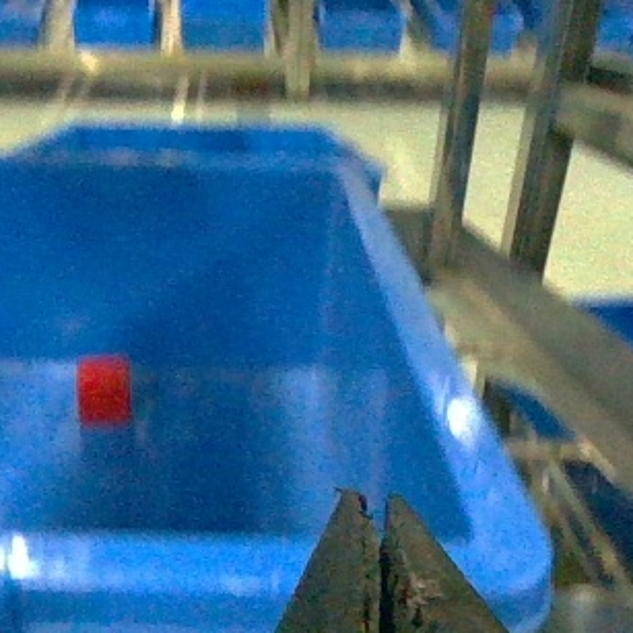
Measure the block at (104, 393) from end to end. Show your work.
Real size ≈ 4.9 cm
Endpoints: (102, 358), (106, 428)
Size in the image = √((106 − 102)² + (428 − 358)²) = 70 px
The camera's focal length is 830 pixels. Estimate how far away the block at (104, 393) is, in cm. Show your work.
Depth = focal length × real size / size in the image = 830 × 4.9 / 70 = 58.1 cm
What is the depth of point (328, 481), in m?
0.518
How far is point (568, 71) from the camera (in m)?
0.912
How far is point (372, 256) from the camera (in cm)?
38.8
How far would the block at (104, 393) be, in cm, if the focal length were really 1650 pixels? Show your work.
Depth = focal length × real size / size in the image = 1650 × 4.9 / 70 = 115.5 cm
